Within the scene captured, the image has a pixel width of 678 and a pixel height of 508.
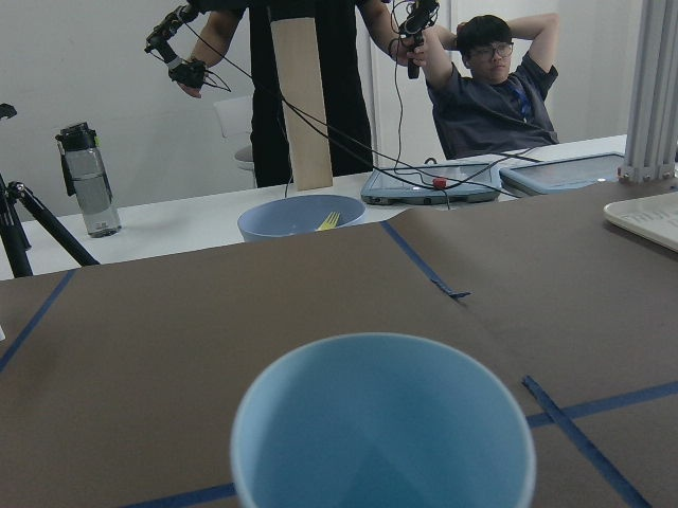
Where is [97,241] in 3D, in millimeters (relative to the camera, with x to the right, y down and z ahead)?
(-503, -31, 1026)

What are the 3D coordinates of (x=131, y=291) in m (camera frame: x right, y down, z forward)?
(-0.227, 0.038, 0.538)

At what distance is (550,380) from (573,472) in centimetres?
8.1

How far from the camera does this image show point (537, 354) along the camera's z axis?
1.215 ft

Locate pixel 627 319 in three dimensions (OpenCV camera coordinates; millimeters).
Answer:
(234, 51, 399)

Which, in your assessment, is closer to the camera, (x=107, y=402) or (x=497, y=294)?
(x=107, y=402)

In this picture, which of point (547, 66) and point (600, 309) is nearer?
point (600, 309)

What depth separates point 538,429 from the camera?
0.988 feet

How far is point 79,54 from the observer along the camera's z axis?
2.150 metres

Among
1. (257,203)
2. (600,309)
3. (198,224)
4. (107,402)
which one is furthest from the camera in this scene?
(257,203)

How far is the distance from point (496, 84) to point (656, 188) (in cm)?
134.1

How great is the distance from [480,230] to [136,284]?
1.346 feet

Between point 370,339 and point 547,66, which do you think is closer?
point 370,339

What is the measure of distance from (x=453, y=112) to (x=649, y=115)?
4.190 ft

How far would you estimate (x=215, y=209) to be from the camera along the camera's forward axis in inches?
45.90

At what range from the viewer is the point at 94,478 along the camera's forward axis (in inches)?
11.76

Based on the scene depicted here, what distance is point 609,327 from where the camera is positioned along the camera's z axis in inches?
15.40

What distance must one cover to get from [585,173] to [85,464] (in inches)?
41.02

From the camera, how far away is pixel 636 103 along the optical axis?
0.666 metres

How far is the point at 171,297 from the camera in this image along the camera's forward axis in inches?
20.29

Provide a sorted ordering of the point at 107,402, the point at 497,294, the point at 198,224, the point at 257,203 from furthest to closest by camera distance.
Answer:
the point at 257,203
the point at 198,224
the point at 497,294
the point at 107,402

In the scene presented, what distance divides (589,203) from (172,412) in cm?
57.0

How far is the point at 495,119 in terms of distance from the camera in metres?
1.816
